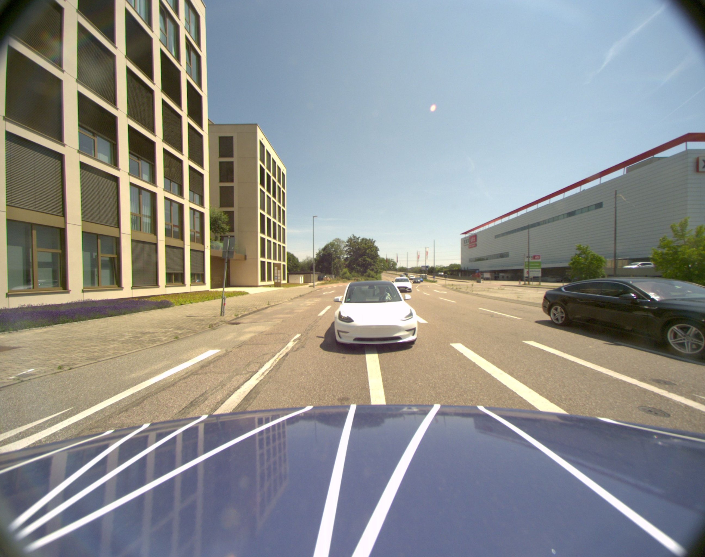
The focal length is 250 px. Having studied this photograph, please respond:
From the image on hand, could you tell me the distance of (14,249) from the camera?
34.3 feet

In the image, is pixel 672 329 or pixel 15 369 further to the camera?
pixel 15 369

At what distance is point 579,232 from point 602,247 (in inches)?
363

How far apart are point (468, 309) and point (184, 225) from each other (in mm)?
21644

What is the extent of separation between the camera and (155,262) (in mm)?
17328

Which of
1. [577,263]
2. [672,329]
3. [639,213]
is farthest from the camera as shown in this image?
[639,213]

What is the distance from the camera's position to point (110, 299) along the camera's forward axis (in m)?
14.0

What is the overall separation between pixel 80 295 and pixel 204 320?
781 cm

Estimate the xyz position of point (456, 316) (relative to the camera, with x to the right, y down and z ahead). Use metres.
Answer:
(4.08, 1.40, 9.85)

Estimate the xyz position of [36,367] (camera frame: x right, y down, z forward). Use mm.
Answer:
(-6500, 1762, 5076)

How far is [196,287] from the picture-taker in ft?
70.3

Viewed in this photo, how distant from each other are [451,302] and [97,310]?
17507 mm

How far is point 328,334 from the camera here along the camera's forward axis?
747cm

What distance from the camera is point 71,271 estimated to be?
12.1m

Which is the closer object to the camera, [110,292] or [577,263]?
[110,292]

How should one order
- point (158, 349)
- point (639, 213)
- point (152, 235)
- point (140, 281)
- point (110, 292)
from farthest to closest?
point (639, 213), point (152, 235), point (140, 281), point (110, 292), point (158, 349)

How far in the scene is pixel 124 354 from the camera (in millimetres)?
6098

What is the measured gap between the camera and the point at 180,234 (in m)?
19.9

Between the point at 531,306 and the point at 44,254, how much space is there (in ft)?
75.2

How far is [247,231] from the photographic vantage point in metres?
35.1

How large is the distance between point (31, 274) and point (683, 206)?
305 feet

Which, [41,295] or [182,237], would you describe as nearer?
[41,295]

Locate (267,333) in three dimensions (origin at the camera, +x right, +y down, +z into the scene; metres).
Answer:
(-2.83, 1.69, 8.08)
